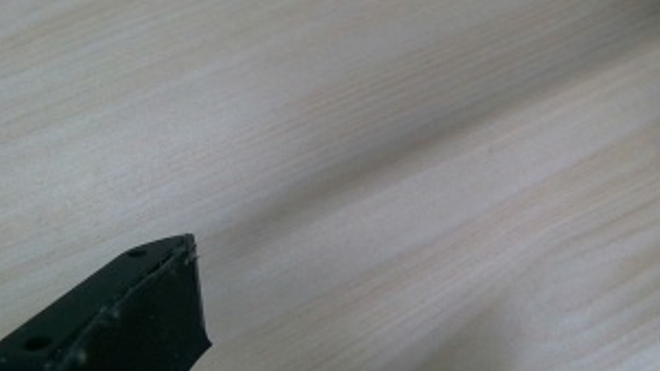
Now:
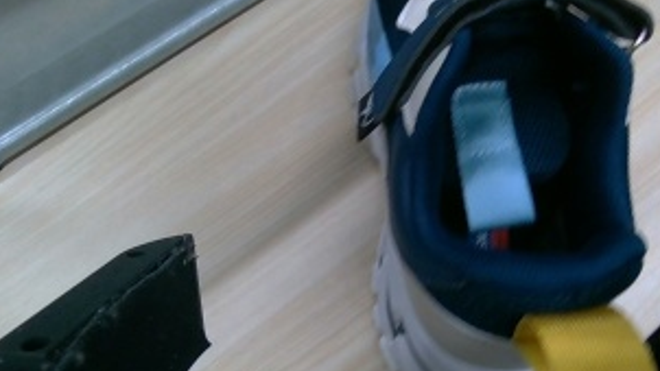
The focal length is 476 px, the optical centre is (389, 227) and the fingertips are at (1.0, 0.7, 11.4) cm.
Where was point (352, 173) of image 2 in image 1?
[654, 27]
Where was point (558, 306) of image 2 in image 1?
out of view
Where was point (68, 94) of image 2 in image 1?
out of view
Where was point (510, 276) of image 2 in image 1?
out of view
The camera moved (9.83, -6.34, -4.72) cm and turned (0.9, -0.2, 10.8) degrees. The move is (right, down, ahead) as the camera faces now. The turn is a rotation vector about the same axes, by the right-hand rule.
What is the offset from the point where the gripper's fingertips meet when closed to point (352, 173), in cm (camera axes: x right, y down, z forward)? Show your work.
Same point in image 1: (654, 27)
Lens distortion: small
Corrected for the turn = (654, 27) rotated by (-0.9, 0.2, -10.8) degrees = (613, -11)
Parallax in x = 613 - 352 = 261 px
Pixels from centre = 613 - 389 = 224 px
Depth = (focal length · move right - pixels from centre · move ahead) / parallax = (476 · 9.83 - 224 · (-4.72)) / 261 = (4679.08 - (-1057.28)) / 261 = 5736.36 / 261 = 22.0 cm
Right of the camera = (x - centre x) · depth / focal length = (352 - 389) · 22.0 / 476 = -1.7 cm
Down from the camera = (y - centre y) · depth / focal length = (173 - 227) · 22.0 / 476 = -2.5 cm
From the fingertips = (right, down, depth) - fingertips = (-1.7, -2.5, 22.0) - (1.0, 0.7, 11.4) = (-2.7, -3.2, 10.6) cm
Between the fingers? no
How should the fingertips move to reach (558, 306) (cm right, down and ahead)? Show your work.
Same point in image 1: out of view, so can't triangulate
Depth ≈ 12.0 cm
Right of the camera = (x - centre x) · depth / focal length = (558 - 389) · 12.0 / 476 = 4.3 cm
Down from the camera = (y - centre y) · depth / focal length = (306 - 227) · 12.0 / 476 = 2.0 cm
From the fingertips = (right, down, depth) - fingertips = (4.3, 2.0, 12.0) - (1.0, 0.7, 11.4) = (3.3, 1.3, 0.6) cm
Between the fingers? maybe
